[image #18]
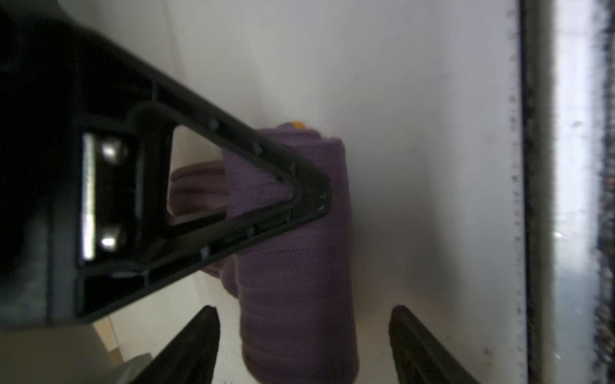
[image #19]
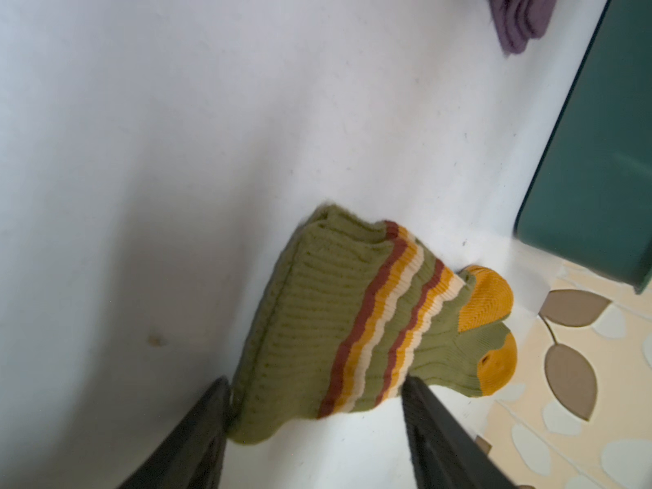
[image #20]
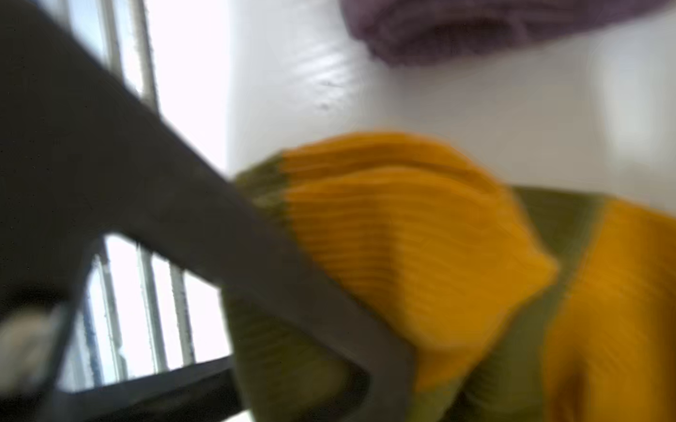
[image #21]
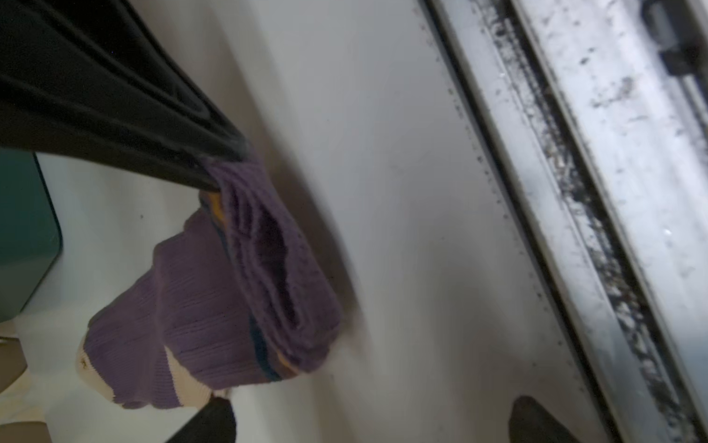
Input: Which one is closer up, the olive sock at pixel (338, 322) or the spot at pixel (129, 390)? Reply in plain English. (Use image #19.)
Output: The spot at pixel (129, 390) is in front.
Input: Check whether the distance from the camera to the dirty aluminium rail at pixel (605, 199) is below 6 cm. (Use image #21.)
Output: no
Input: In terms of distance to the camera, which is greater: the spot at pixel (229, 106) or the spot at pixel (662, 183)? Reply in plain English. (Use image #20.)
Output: The spot at pixel (229, 106) sits farther back.
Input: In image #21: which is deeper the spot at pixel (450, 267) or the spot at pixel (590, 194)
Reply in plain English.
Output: The spot at pixel (450, 267) is more distant.
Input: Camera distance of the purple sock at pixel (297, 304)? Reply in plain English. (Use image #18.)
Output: Roughly 8.8 cm.
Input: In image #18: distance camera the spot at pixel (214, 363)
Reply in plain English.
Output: About 9.2 cm.
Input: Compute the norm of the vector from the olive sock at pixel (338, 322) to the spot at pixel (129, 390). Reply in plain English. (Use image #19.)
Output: The distance is about 6.8 cm.
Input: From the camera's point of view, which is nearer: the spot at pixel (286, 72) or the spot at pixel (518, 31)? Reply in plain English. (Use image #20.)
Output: Pretty sure it's the spot at pixel (518, 31).
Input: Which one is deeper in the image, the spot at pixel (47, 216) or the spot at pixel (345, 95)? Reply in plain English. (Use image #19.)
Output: The more distant is the spot at pixel (345, 95).
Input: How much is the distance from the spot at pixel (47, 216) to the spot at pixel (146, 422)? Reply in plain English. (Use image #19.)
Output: I'd say 6.2 cm.
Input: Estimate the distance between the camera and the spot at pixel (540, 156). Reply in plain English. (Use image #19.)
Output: Roughly 22.9 cm.
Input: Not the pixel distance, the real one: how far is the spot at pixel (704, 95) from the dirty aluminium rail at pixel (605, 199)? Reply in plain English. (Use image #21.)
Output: My estimate is 2.9 cm.
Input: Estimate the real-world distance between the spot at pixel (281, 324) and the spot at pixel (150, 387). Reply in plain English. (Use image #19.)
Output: It's about 4.0 cm.
